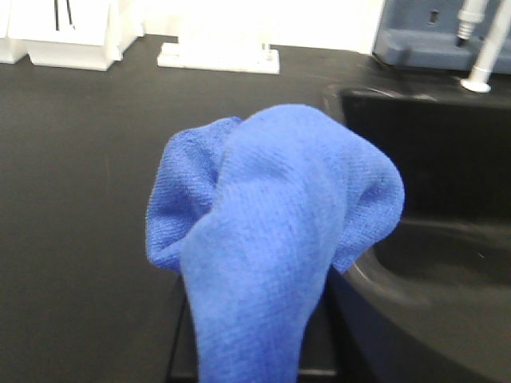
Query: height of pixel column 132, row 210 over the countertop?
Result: 0mm
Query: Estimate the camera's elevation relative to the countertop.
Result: 273mm
